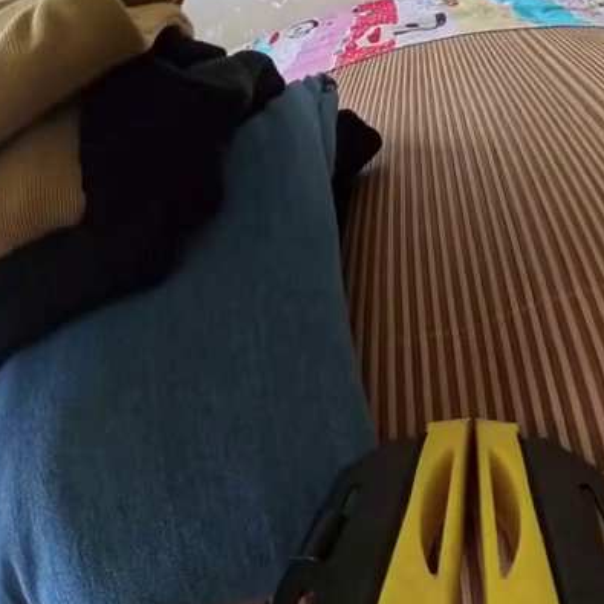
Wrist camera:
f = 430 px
Between the spot at pixel (491, 141) and the spot at pixel (563, 170), the one closer to the camera is the spot at pixel (563, 170).
As for the spot at pixel (337, 332) and the spot at pixel (372, 334), the farther away is the spot at pixel (372, 334).
From where the picture was taken, the spot at pixel (598, 80) is about 46 centimeters away.
Between the spot at pixel (586, 127) and the spot at pixel (416, 407), the lens is nearest to the spot at pixel (416, 407).
Taking depth into account, the spot at pixel (372, 334) and the spot at pixel (598, 80) are 49 centimeters apart.
The distance of the spot at pixel (586, 127) from the spot at pixel (563, 170) is about 10 centimeters.
The spot at pixel (491, 141) and the spot at pixel (416, 407) are 31 centimeters apart.
